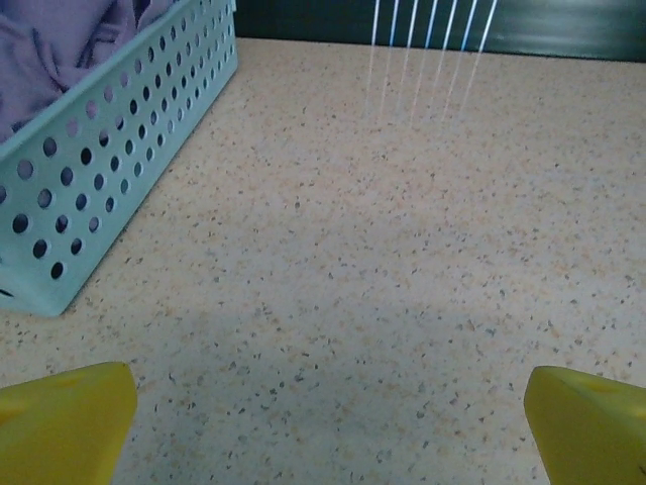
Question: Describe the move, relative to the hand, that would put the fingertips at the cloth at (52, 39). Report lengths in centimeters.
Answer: 17.0 cm left, 7.5 cm up and 19.7 cm forward, gripper frame.

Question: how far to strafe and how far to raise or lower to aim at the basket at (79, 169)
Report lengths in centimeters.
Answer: Jog 11.5 cm left and 2.1 cm up.

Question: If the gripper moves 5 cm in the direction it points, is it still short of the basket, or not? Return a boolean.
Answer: True

